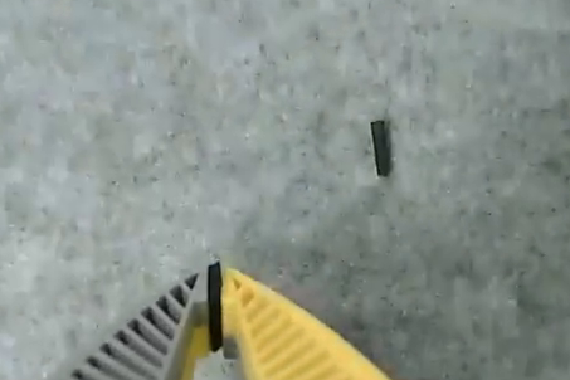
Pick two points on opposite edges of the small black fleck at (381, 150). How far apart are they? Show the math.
True size ≈ 1.3 cm
Opposite edges: (379, 119), (384, 176)
Size in the image = √((384 - 379)² + (176 - 119)²) = 57 px
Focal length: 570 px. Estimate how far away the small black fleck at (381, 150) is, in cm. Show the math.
Depth = focal length × true size / size in the image = 570 × 1.3 / 57 = 13.0 cm
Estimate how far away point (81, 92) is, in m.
0.14
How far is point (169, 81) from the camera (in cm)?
14.0
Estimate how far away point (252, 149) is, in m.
0.14
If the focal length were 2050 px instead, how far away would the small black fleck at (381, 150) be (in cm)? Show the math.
Depth = focal length × true size / size in the image = 2050 × 1.3 / 57 = 46.8 cm
